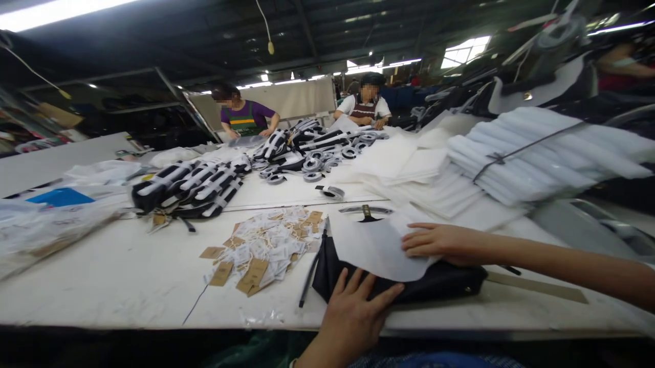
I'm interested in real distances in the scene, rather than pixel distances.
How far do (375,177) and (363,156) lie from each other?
0.548 ft

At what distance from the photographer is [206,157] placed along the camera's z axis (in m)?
1.28

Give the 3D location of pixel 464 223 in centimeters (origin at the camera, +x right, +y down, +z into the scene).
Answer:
(38.1, 14.0, 42.8)

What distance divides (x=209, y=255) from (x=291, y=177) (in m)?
0.50

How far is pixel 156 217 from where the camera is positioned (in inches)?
24.78

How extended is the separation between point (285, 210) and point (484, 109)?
0.99 meters

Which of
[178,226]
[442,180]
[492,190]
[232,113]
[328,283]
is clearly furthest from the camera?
[232,113]

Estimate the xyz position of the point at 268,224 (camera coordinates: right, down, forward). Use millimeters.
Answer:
(-183, 178, 529)

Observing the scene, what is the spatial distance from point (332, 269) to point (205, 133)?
10.863 feet

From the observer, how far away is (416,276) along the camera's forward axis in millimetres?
280

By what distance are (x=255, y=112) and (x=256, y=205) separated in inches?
54.11

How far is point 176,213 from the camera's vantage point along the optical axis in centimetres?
62.7

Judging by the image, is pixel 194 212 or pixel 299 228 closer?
pixel 299 228

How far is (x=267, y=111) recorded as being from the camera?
153.4cm

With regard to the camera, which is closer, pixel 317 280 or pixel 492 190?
pixel 317 280

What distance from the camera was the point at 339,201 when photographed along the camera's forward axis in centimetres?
60.1

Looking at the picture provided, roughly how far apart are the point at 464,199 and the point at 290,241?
1.757 ft

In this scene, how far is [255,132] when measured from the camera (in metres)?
1.58

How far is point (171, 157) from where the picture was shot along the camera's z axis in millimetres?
1185

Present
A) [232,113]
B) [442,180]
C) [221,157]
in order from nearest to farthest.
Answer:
[442,180] < [221,157] < [232,113]

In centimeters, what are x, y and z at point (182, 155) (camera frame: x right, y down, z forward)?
(-109.2, -30.0, 123.3)

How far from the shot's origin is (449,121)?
0.77 meters
